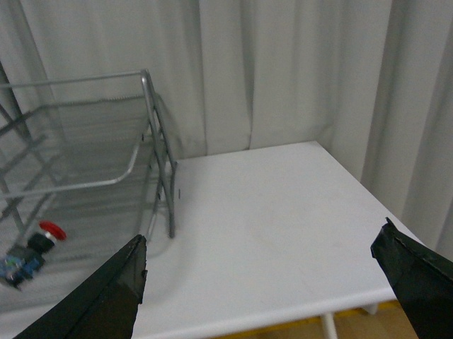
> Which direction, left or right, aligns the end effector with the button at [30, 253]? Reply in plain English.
Compared with the jaws, the button at [30, 253] is off to the left.
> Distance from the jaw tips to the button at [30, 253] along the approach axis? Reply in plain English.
The axial distance from the jaws to the button at [30, 253] is 0.168m.
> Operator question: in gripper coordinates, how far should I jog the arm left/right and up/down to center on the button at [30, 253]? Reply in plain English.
The alignment correction needed for the button at [30, 253] in the gripper's own frame is 0.247m left and 0.185m down.
